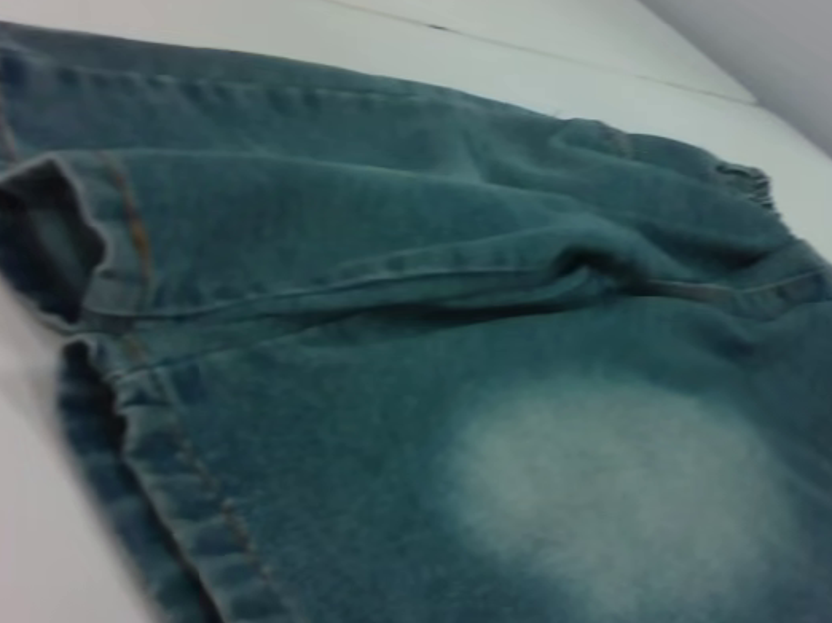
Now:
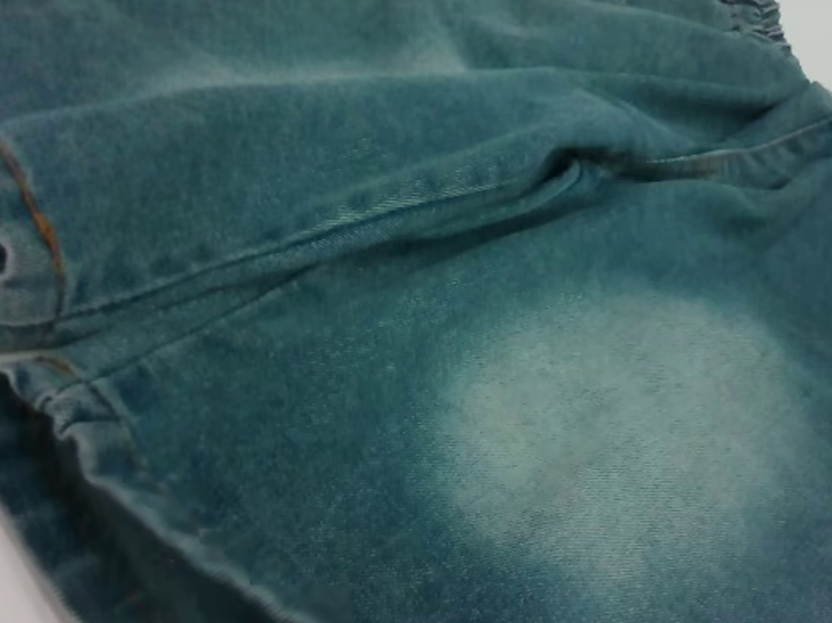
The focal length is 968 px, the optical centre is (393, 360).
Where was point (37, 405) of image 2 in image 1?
[107, 379]
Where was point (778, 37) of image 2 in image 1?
[769, 206]
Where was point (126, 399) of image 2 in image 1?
[179, 389]
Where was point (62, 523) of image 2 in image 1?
[122, 475]
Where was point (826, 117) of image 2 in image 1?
[811, 270]
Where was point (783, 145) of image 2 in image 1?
[772, 291]
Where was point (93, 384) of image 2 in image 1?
[155, 371]
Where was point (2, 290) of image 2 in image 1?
[98, 279]
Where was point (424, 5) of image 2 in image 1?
[456, 141]
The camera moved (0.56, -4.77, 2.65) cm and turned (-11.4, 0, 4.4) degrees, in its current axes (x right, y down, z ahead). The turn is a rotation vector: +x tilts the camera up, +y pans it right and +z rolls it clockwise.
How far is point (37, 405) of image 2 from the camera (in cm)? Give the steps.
Same point in image 1: (107, 379)
Lens distortion: small
Corrected for the turn = (107, 379) rotated by (11.4, 0, -4.4) degrees = (98, 207)
Parallax in y = 207 - 405 = -198 px
Pixels from centre = 207 - 360 = -153 px
Depth = (focal length * move down - pixels from centre * move ahead) / parallax = (968 * (-4.77) - (-153) * 2.65) / (-198) = (-4617.36 - (-405.45)) / (-198) = -4211.91 / (-198) = 21.3 cm
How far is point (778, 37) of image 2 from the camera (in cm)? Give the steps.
Same point in image 1: (769, 206)
Lens distortion: small
Corrected for the turn = (769, 206) rotated by (11.4, 0, -4.4) degrees = (769, -31)
Parallax in y = -31 - 37 = -68 px
Pixels from centre = -31 - 360 = -391 px
Depth = (focal length * move down - pixels from centre * move ahead) / parallax = (968 * (-4.77) - (-391) * 2.65) / (-68) = (-4617.36 - (-1036.15)) / (-68) = -3581.21 / (-68) = 52.7 cm
